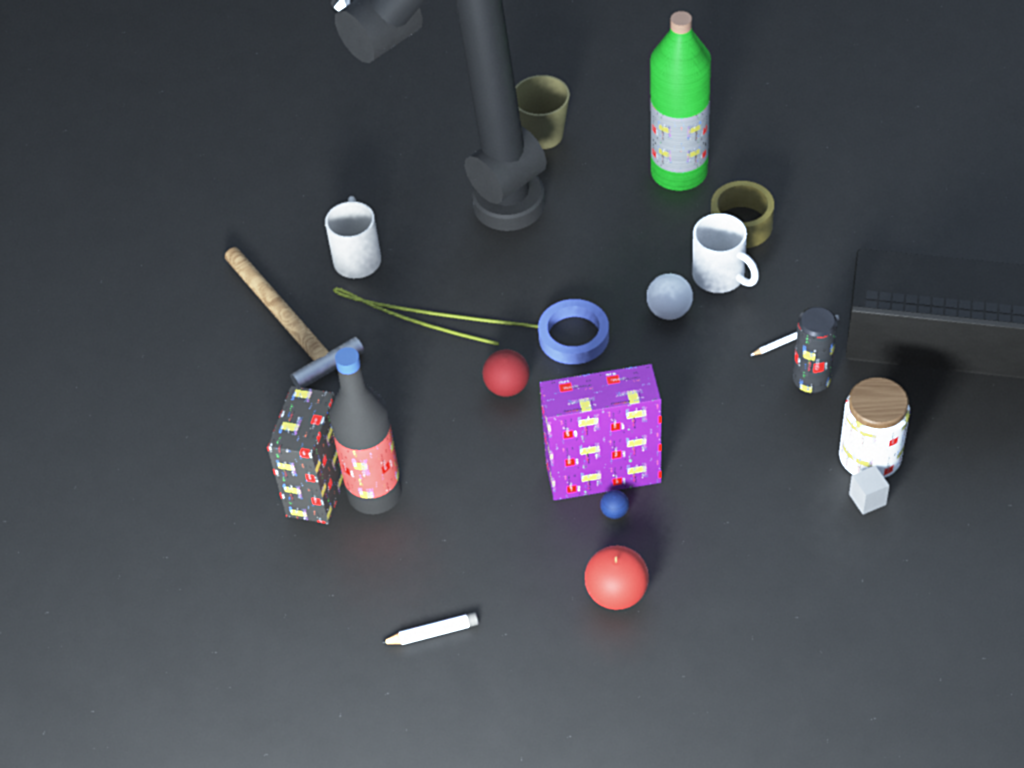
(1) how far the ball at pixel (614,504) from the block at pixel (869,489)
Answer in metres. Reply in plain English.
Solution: Close to 0.34 metres.
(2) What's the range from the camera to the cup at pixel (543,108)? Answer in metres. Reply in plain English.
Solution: 3.06 metres.
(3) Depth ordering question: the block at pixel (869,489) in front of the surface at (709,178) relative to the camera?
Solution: yes
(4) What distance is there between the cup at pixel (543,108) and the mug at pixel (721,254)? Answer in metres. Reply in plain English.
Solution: Roughly 0.46 metres in a straight line.
